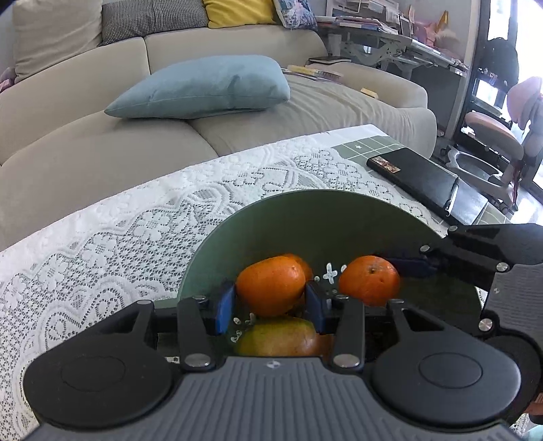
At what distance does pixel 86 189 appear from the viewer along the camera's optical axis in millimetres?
348

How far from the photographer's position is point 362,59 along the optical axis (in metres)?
1.246

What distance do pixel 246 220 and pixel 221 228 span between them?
2.3 cm

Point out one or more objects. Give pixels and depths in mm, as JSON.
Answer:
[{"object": "green bowl", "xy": [339, 217], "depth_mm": 214}]

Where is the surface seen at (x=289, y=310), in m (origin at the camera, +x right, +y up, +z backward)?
(0.010, -0.053, -0.152)

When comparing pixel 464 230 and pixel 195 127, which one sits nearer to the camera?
pixel 464 230

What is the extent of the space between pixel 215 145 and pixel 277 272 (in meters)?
0.435

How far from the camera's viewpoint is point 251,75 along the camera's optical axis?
1.657 ft

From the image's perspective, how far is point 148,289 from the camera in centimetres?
22.3

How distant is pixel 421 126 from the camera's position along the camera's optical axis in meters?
0.857

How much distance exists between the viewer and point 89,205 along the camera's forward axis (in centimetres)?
32.1

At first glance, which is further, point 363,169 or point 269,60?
point 269,60

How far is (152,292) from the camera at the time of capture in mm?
220

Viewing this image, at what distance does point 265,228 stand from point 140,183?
277 millimetres

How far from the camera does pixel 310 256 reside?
0.233 m

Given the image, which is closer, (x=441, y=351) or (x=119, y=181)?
(x=441, y=351)

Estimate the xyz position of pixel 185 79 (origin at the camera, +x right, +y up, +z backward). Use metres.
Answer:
(-0.205, 0.345, -0.496)

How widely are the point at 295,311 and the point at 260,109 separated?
1.781 ft
